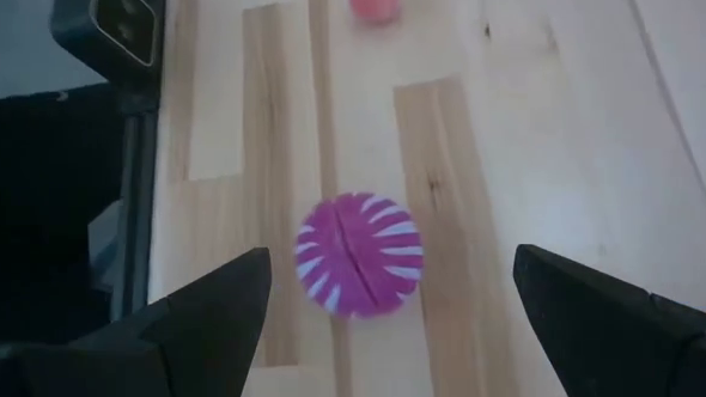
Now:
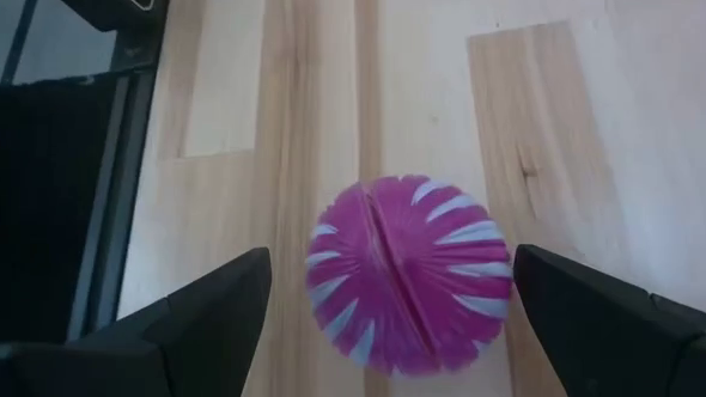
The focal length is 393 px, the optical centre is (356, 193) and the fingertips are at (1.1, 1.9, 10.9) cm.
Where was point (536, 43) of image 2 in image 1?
[439, 93]
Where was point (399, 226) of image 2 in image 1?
[352, 226]
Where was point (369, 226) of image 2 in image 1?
[335, 227]
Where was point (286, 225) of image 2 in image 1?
[271, 226]
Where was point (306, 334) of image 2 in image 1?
[293, 296]
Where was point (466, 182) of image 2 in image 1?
[393, 191]
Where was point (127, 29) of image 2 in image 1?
[131, 80]
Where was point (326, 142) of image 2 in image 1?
[296, 167]
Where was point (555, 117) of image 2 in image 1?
[451, 146]
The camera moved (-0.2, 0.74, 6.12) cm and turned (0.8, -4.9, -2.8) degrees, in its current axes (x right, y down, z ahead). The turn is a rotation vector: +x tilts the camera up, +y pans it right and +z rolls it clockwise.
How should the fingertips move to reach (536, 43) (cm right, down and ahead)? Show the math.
Same point in image 1: (439, 93)
Lens distortion: small
Corrected for the turn = (439, 93) rotated by (-0.8, 4.9, 2.8) degrees = (479, 102)
Shift in y = 102 - 43 = 59 px
Pixels from centre = 102 - 193 = -91 px
Depth = (focal length × move down - pixels from centre × move ahead) / shift = (393 × 0.74 - (-91) × 6.12) / 59 = (290.82 - (-556.92)) / 59 = 847.74 / 59 = 14.4 cm
Right of the camera = (x - centre x) × depth / focal length = (536 - 356) × 14.4 / 393 = 6.6 cm
Down from the camera = (y - centre y) × depth / focal length = (43 - 193) × 14.4 / 393 = -5.5 cm
From the fingertips = (right, down, depth) - fingertips = (6.6, -5.5, 14.4) - (1.1, 1.9, 10.9) = (5.5, -7.4, 3.5) cm
Between the fingers? no
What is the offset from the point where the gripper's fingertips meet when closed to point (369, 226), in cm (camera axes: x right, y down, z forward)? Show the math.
Same point in image 1: (335, 227)
Lens distortion: small
Corrected for the turn = (335, 227) rotated by (-0.8, 4.9, 2.8) degrees = (367, 232)
Shift in y = 232 - 226 = 6 px, too small to triangulate
Depth by eye ≈ 9.4 cm
Right of the camera = (x - centre x) × depth / focal length = (369 - 356) × 9.4 / 393 = 0.3 cm
Down from the camera = (y - centre y) × depth / focal length = (226 - 193) × 9.4 / 393 = 0.8 cm
From the fingertips = (right, down, depth) - fingertips = (0.3, 0.8, 9.4) - (1.1, 1.9, 10.9) = (-0.8, -1.1, -1.5) cm
Between the fingers? maybe
